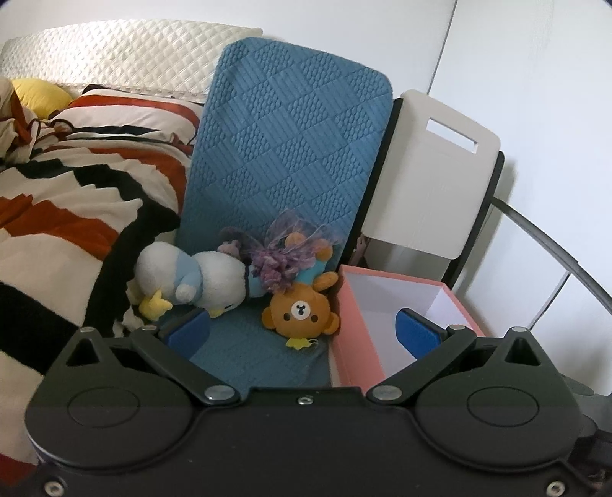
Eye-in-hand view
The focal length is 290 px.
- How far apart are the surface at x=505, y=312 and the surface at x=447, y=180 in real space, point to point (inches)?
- 14.7 in
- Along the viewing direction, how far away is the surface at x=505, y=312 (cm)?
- 59.5 cm
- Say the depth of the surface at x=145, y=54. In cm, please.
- 91.1 cm
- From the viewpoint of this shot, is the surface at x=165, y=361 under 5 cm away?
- No
